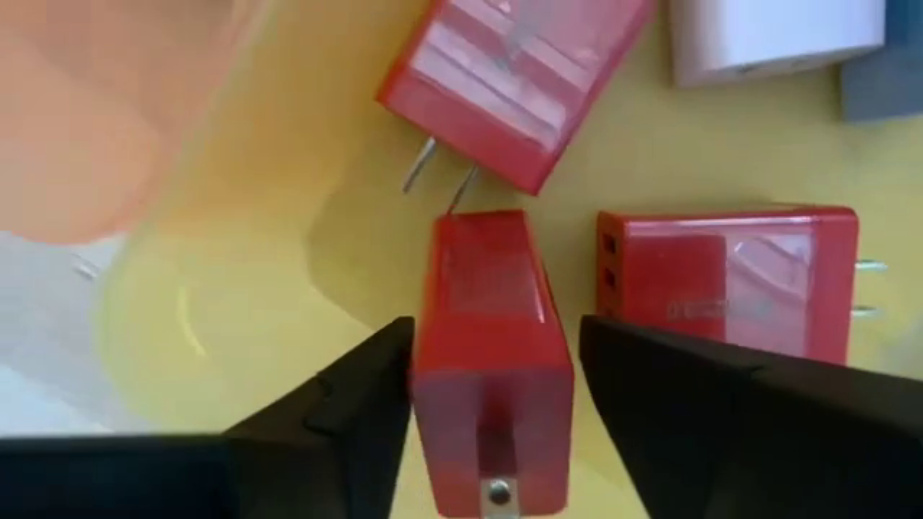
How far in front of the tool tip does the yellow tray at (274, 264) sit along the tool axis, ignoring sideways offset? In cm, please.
4.0 cm from the fingertips.
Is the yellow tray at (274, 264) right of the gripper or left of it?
Should be left.
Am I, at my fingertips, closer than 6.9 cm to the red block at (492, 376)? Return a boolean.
True
